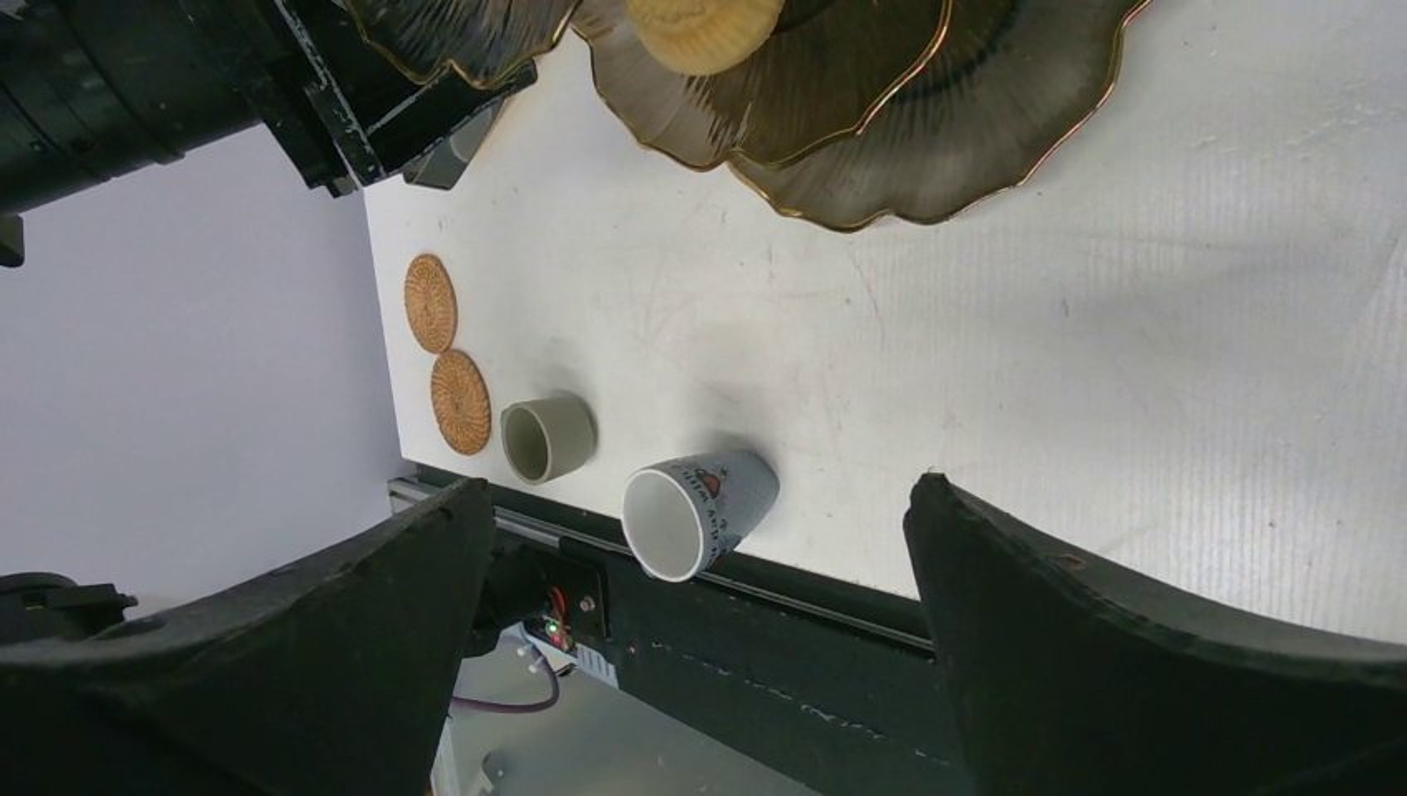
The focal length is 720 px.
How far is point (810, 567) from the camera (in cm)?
46.4
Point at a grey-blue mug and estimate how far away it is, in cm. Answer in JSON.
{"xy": [697, 513], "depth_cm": 39.6}
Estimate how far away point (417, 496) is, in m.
0.836
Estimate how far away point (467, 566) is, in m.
0.133
